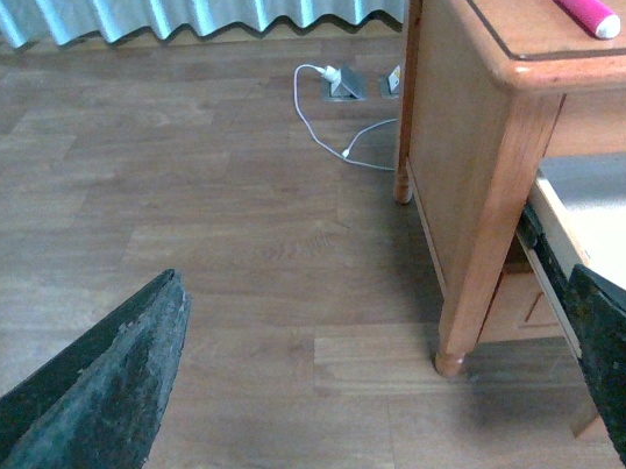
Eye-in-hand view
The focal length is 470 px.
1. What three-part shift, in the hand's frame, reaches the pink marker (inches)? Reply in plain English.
Reaching the pink marker means the fingers travel 6.8 inches right, 0.6 inches up and 9.7 inches forward.
